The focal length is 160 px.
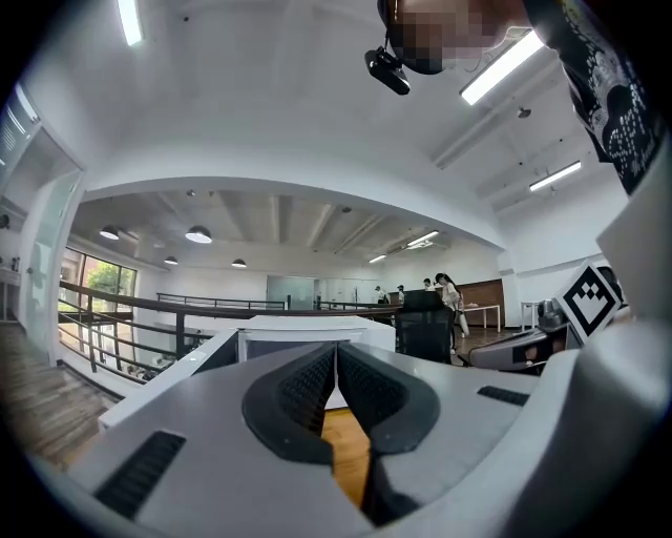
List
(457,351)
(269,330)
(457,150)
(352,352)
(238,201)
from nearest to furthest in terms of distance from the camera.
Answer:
(352,352)
(269,330)
(457,150)
(457,351)
(238,201)

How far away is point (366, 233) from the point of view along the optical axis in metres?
5.23

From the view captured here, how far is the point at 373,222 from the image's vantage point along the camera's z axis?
453.1 cm

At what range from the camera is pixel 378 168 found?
6.016 ft

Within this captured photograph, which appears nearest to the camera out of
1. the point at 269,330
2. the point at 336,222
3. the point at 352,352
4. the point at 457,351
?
the point at 352,352

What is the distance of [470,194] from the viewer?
2.70 metres

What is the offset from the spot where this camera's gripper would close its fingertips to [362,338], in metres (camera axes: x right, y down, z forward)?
(0.066, 0.145, 0.293)

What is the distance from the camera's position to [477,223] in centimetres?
248.5

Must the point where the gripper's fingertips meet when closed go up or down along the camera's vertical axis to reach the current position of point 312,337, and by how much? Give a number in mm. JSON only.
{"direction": "down", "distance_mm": 130}

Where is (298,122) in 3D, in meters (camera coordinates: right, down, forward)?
(-0.473, -1.854, 1.589)

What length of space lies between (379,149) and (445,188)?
55.84 inches

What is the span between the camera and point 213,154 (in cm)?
116.4

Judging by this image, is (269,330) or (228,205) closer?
(269,330)

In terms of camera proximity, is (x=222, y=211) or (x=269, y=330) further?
(x=222, y=211)

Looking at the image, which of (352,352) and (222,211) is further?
(222,211)

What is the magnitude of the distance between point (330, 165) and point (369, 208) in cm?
66.6

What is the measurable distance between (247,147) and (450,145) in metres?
3.23

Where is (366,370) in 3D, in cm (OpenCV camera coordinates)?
(1.8, 5.9, 7.8)

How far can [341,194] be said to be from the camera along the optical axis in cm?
155.9

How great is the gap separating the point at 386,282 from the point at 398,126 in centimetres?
498.4

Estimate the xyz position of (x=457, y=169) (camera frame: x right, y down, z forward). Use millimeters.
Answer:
(2514, -1993, 2475)

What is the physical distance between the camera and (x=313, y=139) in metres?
1.60

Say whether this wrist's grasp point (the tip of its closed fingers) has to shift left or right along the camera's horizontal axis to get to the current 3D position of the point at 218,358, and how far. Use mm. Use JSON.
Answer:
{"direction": "left", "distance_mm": 188}

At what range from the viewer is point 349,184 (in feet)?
5.20

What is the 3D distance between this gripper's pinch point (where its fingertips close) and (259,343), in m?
0.36

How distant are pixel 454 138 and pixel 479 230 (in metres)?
1.81

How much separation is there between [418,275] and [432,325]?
4493 millimetres
